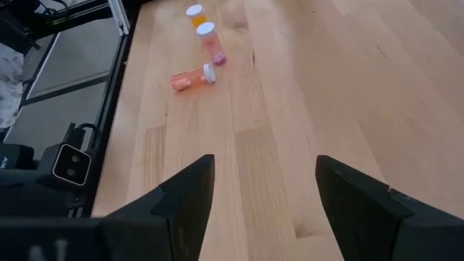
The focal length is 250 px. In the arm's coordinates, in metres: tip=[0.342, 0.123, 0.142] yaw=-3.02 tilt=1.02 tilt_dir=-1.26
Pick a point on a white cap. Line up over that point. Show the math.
White cap: pixel (195, 10)
Going straight down, the gripper lands at: (305, 235)
Error right in the image ≈ -0.113 m
Error up in the image ≈ 0.309 m
Image right, in the arm's axes = (cos(yaw), sin(yaw)) = (cos(-3.02), sin(-3.02)) = (-0.993, -0.121)
Image up, in the arm's axes = (-sin(yaw), cos(yaw)) = (0.121, -0.993)
Move = error right · image right + error up · image up = -0.113 · (-0.993, -0.121) + 0.309 · (0.121, -0.993) = (0.150, -0.293) m
New position = tip + move = (0.342, 0.123) + (0.150, -0.293) = (0.492, -0.170) m
Length of the move = √(0.150² + (-0.293)²) = 0.329 m
Lined up to begin with (within 0.02 m)? 0.329 ≥ 0.02, so no
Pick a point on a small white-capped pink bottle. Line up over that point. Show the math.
Small white-capped pink bottle: pixel (205, 30)
Going straight down, the gripper lands at: (305, 235)
Error right in the image ≈ -0.092 m
Error up in the image ≈ 0.253 m
Image right, in the arm's axes = (cos(yaw), sin(yaw)) = (cos(-3.02), sin(-3.02)) = (-0.993, -0.121)
Image up, in the arm's axes = (-sin(yaw), cos(yaw)) = (0.121, -0.993)
Move = error right · image right + error up · image up = -0.092 · (-0.993, -0.121) + 0.253 · (0.121, -0.993) = (0.122, -0.240) m
New position = tip + move = (0.342, 0.123) + (0.122, -0.240) = (0.464, -0.117) m
Length of the move = √(0.122² + (-0.240)²) = 0.269 m
Lined up to begin with (within 0.02 m)? 0.269 ≥ 0.02, so no
